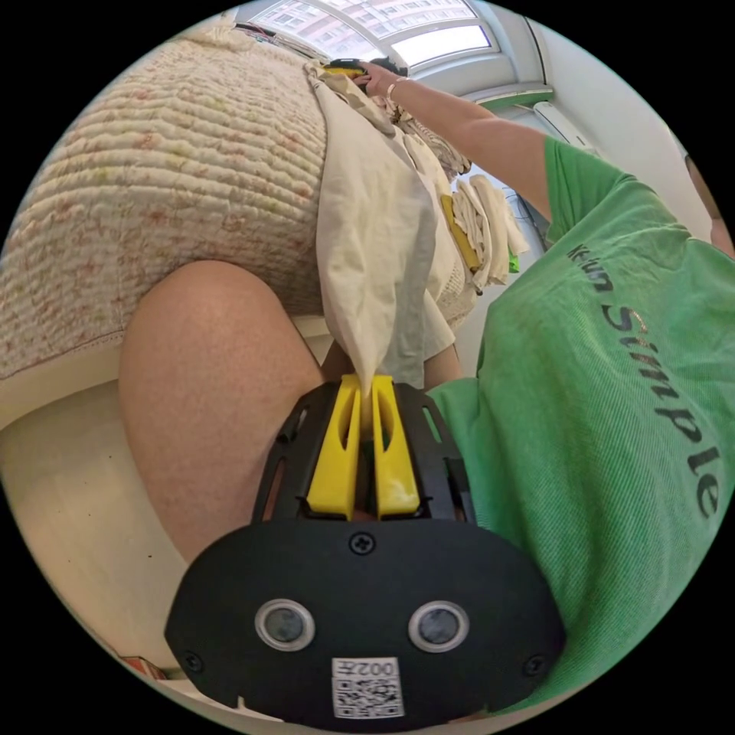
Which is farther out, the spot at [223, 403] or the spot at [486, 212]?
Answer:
The spot at [486, 212]
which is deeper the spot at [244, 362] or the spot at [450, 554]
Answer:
The spot at [244, 362]
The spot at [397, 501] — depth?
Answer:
Around 6.1cm
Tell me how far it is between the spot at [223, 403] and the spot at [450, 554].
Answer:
Around 9.4cm
